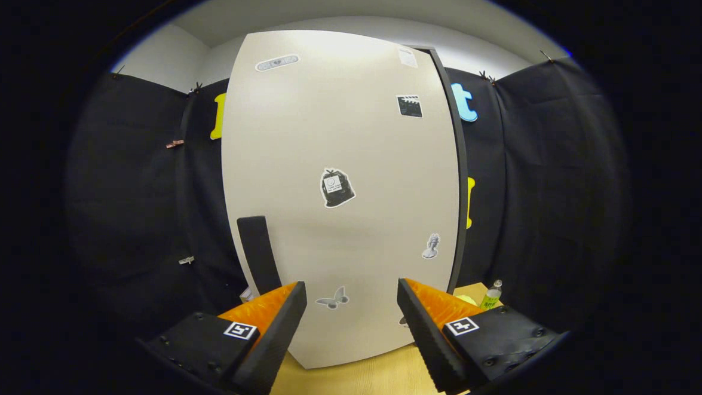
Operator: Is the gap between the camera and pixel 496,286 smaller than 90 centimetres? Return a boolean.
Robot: true
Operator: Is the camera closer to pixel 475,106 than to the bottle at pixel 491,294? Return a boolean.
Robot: false
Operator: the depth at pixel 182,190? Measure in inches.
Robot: ~27.9 inches
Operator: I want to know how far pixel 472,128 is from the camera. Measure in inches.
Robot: ~34.2 inches
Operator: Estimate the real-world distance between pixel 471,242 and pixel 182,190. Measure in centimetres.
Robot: ~160.5 centimetres
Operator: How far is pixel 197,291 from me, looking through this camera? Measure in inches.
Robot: ~26.8 inches
